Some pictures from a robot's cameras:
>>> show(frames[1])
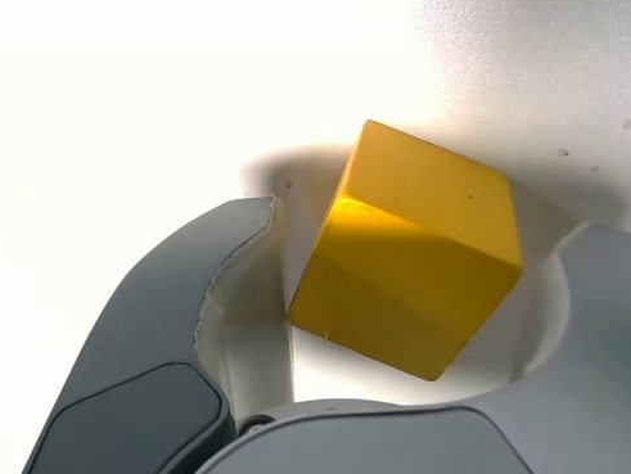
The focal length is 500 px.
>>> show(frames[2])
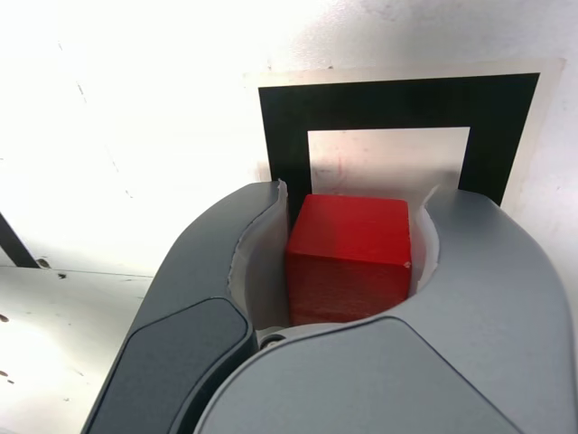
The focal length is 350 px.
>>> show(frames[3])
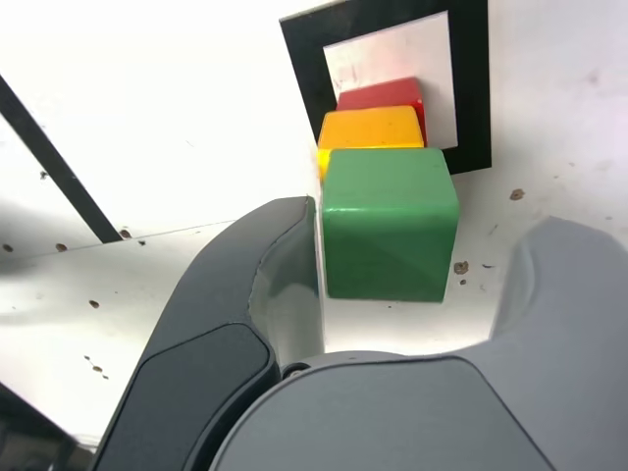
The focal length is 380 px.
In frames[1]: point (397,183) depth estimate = 10.8 cm
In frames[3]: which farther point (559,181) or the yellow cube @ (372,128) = Point (559,181)
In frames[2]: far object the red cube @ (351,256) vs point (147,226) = Point (147,226)
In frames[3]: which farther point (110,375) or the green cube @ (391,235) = Point (110,375)
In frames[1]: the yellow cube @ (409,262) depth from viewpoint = 10.3 cm
